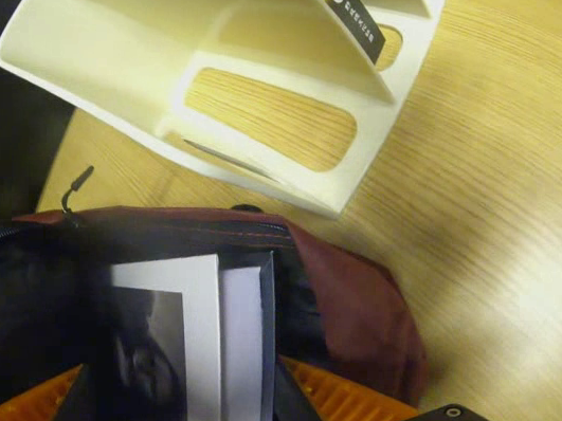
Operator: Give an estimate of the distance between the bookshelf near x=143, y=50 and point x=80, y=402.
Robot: Around 30.1 centimeters
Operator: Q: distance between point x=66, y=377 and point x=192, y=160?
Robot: Around 11.5 centimeters
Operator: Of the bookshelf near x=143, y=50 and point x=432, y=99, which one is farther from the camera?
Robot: The bookshelf near x=143, y=50
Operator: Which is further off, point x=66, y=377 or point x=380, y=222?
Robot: Point x=380, y=222
